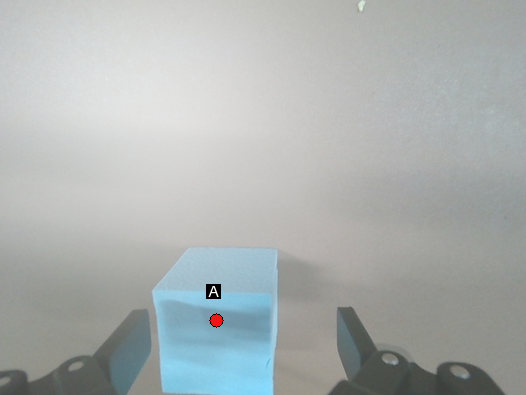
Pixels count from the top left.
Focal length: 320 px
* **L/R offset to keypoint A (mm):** 11 to the left
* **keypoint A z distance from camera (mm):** 144
